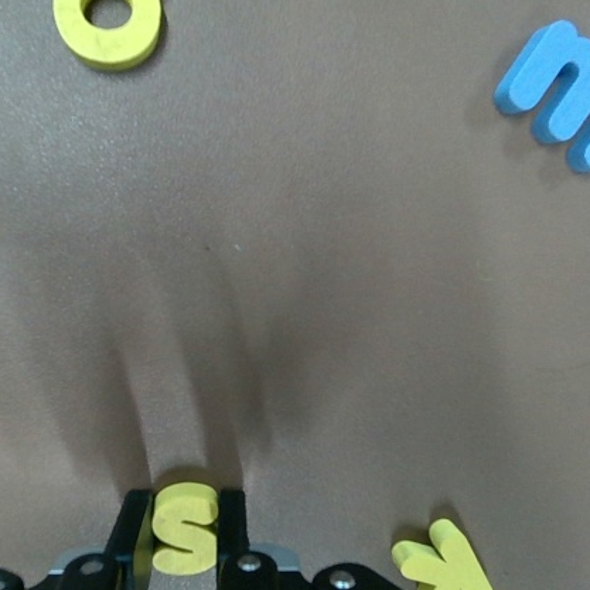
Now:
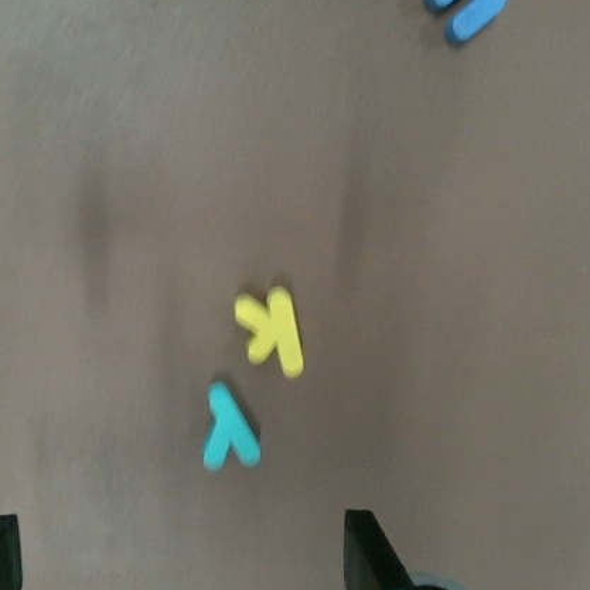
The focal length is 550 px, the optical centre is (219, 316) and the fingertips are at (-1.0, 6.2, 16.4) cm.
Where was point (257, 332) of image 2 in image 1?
[433, 582]
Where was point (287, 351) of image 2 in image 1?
out of view
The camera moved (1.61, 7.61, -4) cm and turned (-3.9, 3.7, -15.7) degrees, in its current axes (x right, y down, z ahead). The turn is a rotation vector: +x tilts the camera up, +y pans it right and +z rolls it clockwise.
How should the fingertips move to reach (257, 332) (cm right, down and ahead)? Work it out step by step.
Same point in image 1: (433, 582)
Lens distortion: small
Corrected for the turn = (433, 582) rotated by (3.9, -3.7, 15.7) degrees = (317, 574)
Shift in y = 574 - 332 = 242 px
Pixels from centre = 574 - 316 = 258 px
Depth = (focal length · move down - pixels from centre · move ahead) / shift = (550 · 7.61 - 258 · (-4)) / 242 = (4185.5 - (-1032)) / 242 = 5217.5 / 242 = 21.6 cm
Right of the camera = (x - centre x) · depth / focal length = (257 - 219) · 21.6 / 550 = 1.5 cm
Down from the camera = (y - centre y) · depth / focal length = (332 - 316) · 21.6 / 550 = 0.6 cm
Offset = (right, down, depth) - fingertips = (1.5, 0.6, 21.6) - (-1.0, 6.2, 16.4) = (2.5, -5.6, 5.2) cm
If I closed now, would that point be between the fingertips? no
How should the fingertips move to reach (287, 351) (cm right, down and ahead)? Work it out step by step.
Same point in image 1: out of view, so can't triangulate
Depth by eye ≈ 21.6 cm
Right of the camera = (x - centre x) · depth / focal length = (287 - 219) · 21.6 / 550 = 2.7 cm
Down from the camera = (y - centre y) · depth / focal length = (351 - 316) · 21.6 / 550 = 1.4 cm
Offset = (right, down, depth) - fingertips = (2.7, 1.4, 21.6) - (-1.0, 6.2, 16.4) = (3.7, -4.8, 5.2) cm
If I closed now, would that point be between the fingertips? no
